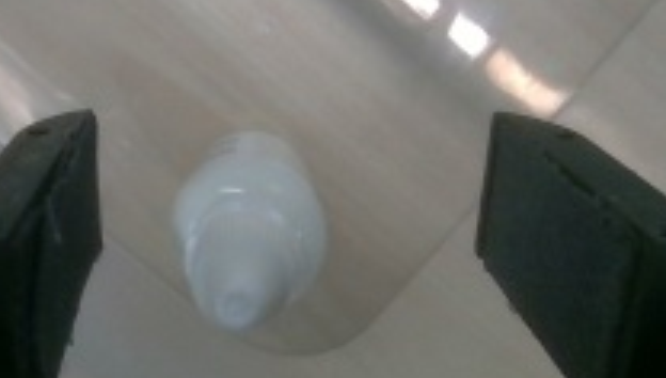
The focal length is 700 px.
The white bottle at column 248, row 225 appears at a camera distance of 4.8 inches.
The white bottle at column 248, row 225 lies at a distance from point column 353, row 293 of about 3.1 inches.
Between point column 8, row 347 and point column 497, row 193, the nearer to the camera turns out to be point column 8, row 347.
The z-distance from the camera to point column 65, row 30 is 6.7 inches.
The camera's distance to point column 321, row 190 comes out to 7.4 inches.
In this image, the depth of point column 353, row 293 is roughly 7.7 inches.
In this image, the depth of point column 14, row 107 is roughly 6.8 inches.
The photo places point column 529, row 219 at a depth of 3.9 inches.
